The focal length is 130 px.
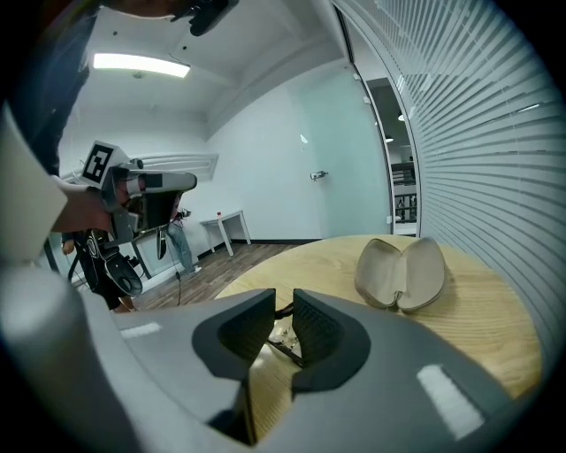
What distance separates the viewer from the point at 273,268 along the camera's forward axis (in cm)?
34.1

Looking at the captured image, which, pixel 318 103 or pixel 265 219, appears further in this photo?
pixel 265 219

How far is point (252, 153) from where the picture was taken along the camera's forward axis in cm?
198.8

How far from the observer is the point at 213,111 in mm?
2182

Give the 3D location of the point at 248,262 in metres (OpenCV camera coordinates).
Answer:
(-0.550, 0.568, 1.928)

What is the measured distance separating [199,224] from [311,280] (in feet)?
9.705

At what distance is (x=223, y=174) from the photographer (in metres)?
2.518

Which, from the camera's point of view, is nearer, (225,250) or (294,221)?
(294,221)

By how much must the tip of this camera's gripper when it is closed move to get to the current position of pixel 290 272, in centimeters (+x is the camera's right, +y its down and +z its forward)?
(2.1, 6.1, 19.8)

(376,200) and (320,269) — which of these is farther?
(376,200)

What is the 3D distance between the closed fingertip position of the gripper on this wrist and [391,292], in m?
0.184

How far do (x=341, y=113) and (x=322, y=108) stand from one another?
247 millimetres

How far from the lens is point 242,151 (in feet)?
6.831

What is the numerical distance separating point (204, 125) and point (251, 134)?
174.0 cm

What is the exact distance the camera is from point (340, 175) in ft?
4.769

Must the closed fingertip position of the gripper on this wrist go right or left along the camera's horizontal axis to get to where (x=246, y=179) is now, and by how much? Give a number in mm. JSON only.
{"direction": "left", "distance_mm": 665}

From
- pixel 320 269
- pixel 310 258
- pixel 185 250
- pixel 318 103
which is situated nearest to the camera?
pixel 320 269

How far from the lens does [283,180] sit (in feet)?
6.109

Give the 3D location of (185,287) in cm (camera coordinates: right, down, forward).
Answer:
(-142.3, 89.7, 155.2)

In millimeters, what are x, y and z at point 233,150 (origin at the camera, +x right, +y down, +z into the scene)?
(-949, -1354, 2188)

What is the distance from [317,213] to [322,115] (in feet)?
4.073

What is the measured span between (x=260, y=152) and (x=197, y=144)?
69.04 inches

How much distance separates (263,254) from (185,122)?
3.271 m

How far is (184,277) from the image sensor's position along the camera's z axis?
72.42 inches

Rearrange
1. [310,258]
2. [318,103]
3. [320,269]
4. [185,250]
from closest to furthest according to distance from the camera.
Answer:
[320,269] < [310,258] < [318,103] < [185,250]

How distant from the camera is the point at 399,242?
0.926 ft

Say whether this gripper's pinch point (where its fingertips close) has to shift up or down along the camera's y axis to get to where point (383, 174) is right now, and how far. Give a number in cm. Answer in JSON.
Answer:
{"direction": "up", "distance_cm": 59.4}
